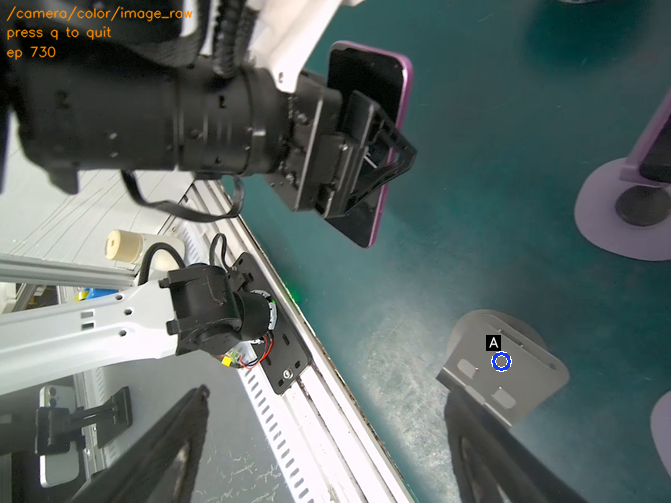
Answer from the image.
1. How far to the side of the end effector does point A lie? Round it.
12 cm right
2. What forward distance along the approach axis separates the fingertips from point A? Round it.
8 cm
